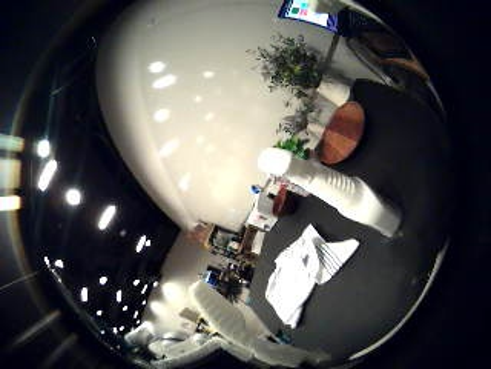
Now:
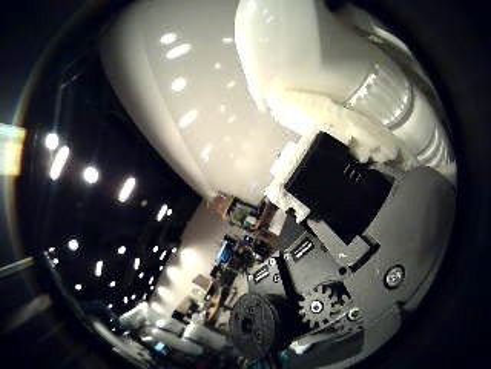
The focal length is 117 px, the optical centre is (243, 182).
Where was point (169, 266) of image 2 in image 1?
[152, 301]
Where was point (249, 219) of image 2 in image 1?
[231, 244]
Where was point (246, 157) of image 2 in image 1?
[224, 186]
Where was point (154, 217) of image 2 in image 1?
[133, 248]
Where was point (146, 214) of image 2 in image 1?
[125, 245]
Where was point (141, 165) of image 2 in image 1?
[120, 193]
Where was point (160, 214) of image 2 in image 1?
[138, 246]
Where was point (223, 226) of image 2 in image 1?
[204, 258]
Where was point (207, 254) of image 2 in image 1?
[191, 288]
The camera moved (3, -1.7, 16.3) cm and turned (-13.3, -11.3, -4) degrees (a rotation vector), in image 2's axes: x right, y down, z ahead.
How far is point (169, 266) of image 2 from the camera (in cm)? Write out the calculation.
In image 1: (152, 301)
Lens distortion: too large to triangulate
Depth by eye: about 481.7 cm
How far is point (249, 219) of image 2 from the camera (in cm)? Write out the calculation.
In image 1: (231, 244)
Lens distortion: small
With the camera's turn undone = (231, 244) rotated by (13.3, 11.3, 4) degrees = (251, 212)
Disparity in y = 212 - 219 = -7 px, too small to triangulate
Depth by eye: about 172.1 cm
